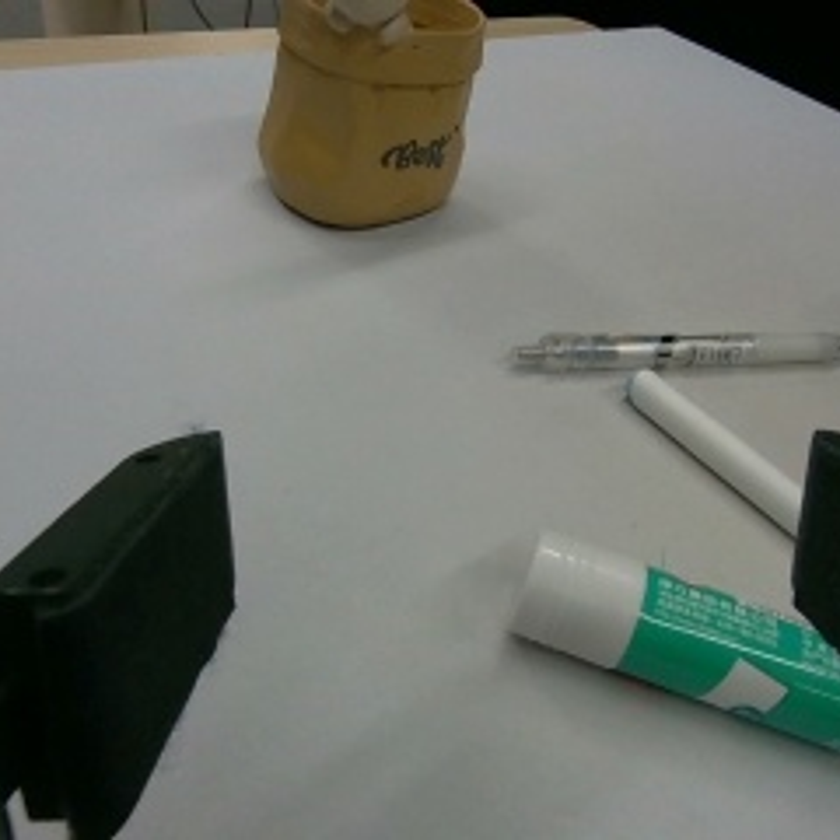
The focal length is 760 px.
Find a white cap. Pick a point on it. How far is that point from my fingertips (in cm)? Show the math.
Where the fingertips would meet: pixel (518, 470), depth ≈ 11.4 cm
White cap: pixel (582, 596), depth ≈ 16.9 cm
Ahead = object depth - fingertip depth = 16.9 - 11.4 = 5.5 cm
Right of the fingertips ≈ 1.9 cm
Down from the fingertips ≈ 3.2 cm
Straight-line distance = √(ahead² + right² + down²) = √(5.5² + 1.9² + 3.2²) = 6.6 cm
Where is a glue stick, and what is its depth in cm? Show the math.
Pixel: (659, 628)
Opposite edges: (719, 705), (755, 607)
Size in pixels = √((755 - 719)² + (705 - 607)²) = 104 px
True size ≈ 2.3 cm
Depth = focal length · true size / size in pixels = 760 · 2.3 / 104 = 16.8 cm
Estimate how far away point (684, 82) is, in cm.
54.1
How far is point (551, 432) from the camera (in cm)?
24.1
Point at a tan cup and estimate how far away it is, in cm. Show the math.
Pixel: (365, 113)
Opposite edges: (275, 90), (464, 125)
Size in pixels = √((464 - 275)² + (125 - 90)²) = 192 px
True size ≈ 7.5 cm
Depth = focal length · true size / size in pixels = 760 · 7.5 / 192 = 29.7 cm
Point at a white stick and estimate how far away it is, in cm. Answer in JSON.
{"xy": [684, 421], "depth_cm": 24.1}
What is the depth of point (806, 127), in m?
0.516
